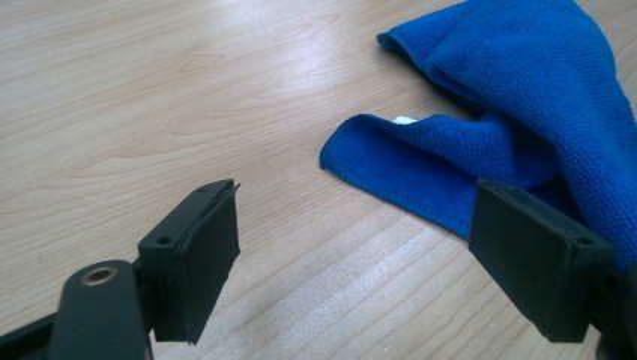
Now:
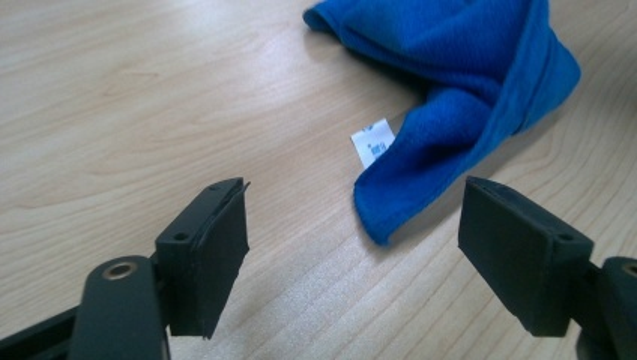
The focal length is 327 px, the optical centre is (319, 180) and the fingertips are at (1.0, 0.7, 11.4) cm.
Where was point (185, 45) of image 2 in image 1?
[248, 32]
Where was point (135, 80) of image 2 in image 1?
[206, 59]
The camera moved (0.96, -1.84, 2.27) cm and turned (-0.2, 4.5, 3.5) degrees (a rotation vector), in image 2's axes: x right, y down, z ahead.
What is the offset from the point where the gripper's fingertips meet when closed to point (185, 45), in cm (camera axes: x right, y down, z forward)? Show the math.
In image 1: (248, 32)
Lens distortion: small
Corrected for the turn = (248, 32) rotated by (0.2, -4.5, -3.5) degrees = (211, 33)
Parallax in x = 211 − 185 = 26 px
Pixels from centre = 211 − 319 = -108 px
Depth = (focal length × move right − pixels from centre × move ahead) ÷ parallax = (327 × 0.96 − (-108) × 2.27) ÷ 26 = (313.92 − (-245.16)) ÷ 26 = 559.08 ÷ 26 = 21.5 cm
Right of the camera = (x − centre x) × depth ÷ focal length = (185 − 319) × 21.5 ÷ 327 = -8.8 cm
Down from the camera = (y − centre y) × depth ÷ focal length = (45 − 180) × 21.5 ÷ 327 = -8.9 cm
From the fingertips = (right, down, depth) − fingertips = (-8.8, -8.9, 21.5) − (1.0, 0.7, 11.4) = (-9.8, -9.6, 10.1) cm
Would closing now pinch that exact spot? no
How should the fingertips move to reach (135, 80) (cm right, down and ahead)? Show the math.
In image 1: (206, 59)
Lens distortion: small
Corrected for the turn = (206, 59) rotated by (0.2, -4.5, -3.5) degrees = (169, 62)
Parallax in x = 169 − 135 = 34 px
Pixels from centre = 169 − 319 = -150 px
Depth = (focal length × move right − pixels from centre × move ahead) ÷ parallax = (327 × 0.96 − (-150) × 2.27) ÷ 34 = (313.92 − (-340.5)) ÷ 34 = 654.42 ÷ 34 = 19.2 cm
Right of the camera = (x − centre x) × depth ÷ focal length = (135 − 319) × 19.2 ÷ 327 = -10.8 cm
Down from the camera = (y − centre y) × depth ÷ focal length = (80 − 180) × 19.2 ÷ 327 = -5.9 cm
From the fingertips = (right, down, depth) − fingertips = (-10.8, -5.9, 19.2) − (1.0, 0.7, 11.4) = (-11.8, -6.6, 7.8) cm
Would closing now pinch that exact spot? no
